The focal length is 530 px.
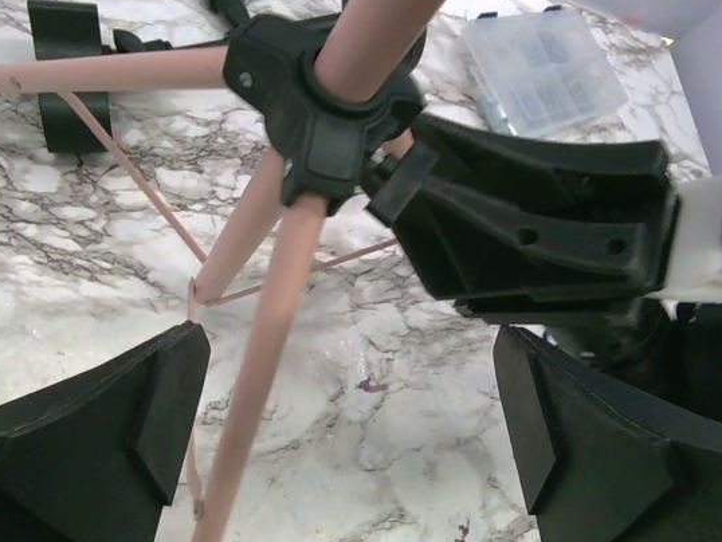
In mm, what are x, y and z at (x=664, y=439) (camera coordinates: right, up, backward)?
(41, -23, -69)

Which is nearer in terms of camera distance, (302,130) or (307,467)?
(302,130)

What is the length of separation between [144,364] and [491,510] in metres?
0.380

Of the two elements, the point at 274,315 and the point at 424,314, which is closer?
the point at 274,315

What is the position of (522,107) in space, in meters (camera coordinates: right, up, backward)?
(0.165, 0.167, -0.532)

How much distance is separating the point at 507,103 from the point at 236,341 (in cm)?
35.7

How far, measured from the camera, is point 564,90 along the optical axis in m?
0.575

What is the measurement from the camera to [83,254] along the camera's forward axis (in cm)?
34.9

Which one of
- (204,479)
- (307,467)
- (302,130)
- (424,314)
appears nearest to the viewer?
(302,130)

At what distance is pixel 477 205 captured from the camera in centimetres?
21.4

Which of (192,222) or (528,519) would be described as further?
(528,519)

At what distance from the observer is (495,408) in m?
0.450

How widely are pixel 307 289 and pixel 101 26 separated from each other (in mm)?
257

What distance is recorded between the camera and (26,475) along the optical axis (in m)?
0.076

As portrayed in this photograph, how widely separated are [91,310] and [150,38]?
0.226 m

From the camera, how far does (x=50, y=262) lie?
1.111 ft

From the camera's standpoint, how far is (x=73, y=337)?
0.331 metres

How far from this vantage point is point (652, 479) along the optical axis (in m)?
0.068

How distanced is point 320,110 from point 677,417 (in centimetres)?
11.5

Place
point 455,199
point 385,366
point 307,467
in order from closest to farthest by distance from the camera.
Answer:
point 455,199
point 307,467
point 385,366

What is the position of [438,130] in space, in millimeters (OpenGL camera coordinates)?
(34, 61, -230)

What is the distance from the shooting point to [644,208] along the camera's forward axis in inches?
8.20

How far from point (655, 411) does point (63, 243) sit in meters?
0.359
